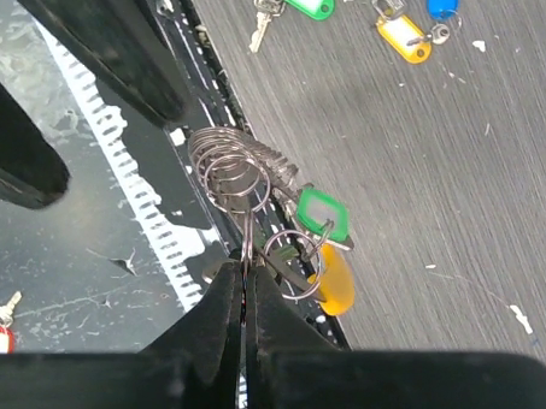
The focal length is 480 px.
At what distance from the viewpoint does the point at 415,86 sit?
1.253 ft

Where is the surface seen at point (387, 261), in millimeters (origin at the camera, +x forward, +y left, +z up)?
(424, -101, -51)

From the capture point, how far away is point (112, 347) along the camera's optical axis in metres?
0.492

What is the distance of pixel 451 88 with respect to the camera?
37.8 centimetres

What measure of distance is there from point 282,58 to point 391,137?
0.111 metres

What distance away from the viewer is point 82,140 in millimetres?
436

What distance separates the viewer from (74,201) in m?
0.454

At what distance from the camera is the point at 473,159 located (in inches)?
15.35

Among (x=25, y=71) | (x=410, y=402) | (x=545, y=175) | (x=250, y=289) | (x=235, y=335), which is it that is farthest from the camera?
(x=25, y=71)

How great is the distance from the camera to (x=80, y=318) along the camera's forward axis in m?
0.488

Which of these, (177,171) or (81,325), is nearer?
(177,171)

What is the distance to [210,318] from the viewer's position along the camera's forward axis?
3.70 inches

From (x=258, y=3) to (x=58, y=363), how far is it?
0.390 m

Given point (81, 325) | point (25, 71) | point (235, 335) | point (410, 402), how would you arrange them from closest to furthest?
point (410, 402), point (235, 335), point (25, 71), point (81, 325)

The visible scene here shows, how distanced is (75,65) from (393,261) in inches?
13.15

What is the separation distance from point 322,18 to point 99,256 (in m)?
0.304

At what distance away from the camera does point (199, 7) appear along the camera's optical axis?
391 millimetres

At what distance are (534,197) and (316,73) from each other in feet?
0.667

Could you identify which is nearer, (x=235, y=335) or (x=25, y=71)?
(x=235, y=335)

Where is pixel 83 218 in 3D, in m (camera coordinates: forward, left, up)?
(0.457, 0.186, -0.014)

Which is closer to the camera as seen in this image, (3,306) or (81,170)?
(81,170)

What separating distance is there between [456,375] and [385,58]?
37.7 centimetres

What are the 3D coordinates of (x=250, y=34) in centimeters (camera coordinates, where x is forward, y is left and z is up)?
(39.0, 1.9, 14.0)
